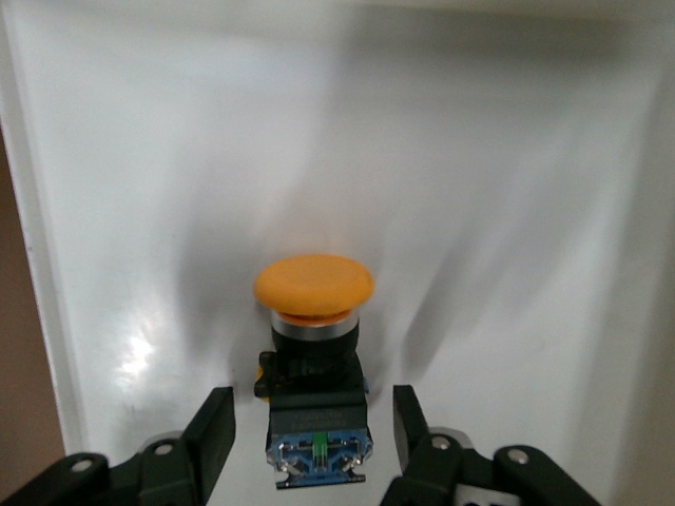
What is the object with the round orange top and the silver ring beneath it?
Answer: A push button switch
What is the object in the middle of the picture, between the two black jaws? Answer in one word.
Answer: Button
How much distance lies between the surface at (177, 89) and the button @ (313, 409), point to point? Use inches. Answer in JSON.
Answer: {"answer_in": 4.7}
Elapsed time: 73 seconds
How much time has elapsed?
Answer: The elapsed time is 73 seconds.
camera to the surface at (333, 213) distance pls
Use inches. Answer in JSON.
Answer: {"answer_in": 6.0}
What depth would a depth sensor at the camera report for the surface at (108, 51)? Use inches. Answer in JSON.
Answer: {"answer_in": 5.1}
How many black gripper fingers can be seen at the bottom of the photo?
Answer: Two gripper fingers
